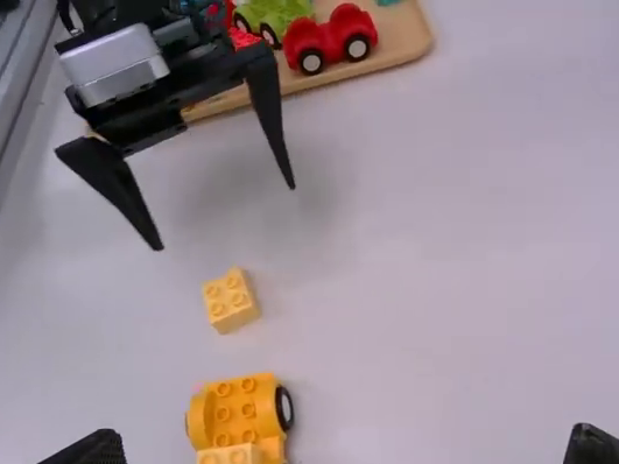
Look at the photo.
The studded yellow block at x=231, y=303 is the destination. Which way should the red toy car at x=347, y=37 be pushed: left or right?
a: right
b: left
b
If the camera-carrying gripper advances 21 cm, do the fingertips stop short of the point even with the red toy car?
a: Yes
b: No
a
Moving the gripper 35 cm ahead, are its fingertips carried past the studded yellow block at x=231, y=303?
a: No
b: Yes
b
